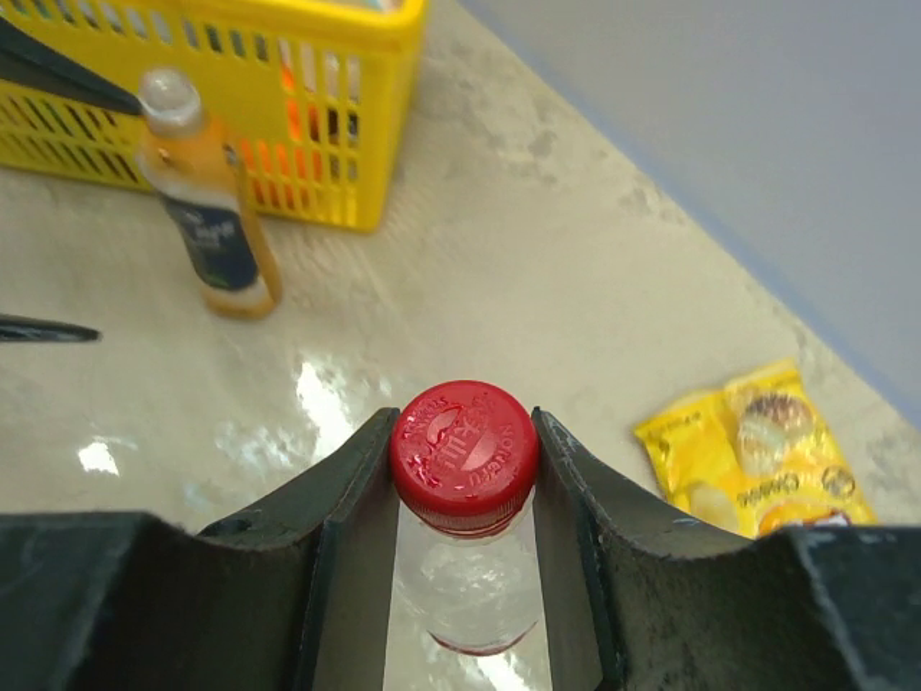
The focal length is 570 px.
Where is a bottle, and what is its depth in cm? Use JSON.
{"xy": [187, 157], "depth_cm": 34.0}
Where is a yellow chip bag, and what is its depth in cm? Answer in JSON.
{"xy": [746, 457], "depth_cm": 48.2}
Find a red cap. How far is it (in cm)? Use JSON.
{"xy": [465, 439], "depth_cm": 11.7}
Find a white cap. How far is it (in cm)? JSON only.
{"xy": [170, 101], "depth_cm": 32.3}
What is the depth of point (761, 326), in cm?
56.7
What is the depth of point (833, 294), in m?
0.548
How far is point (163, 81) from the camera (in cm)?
32.1
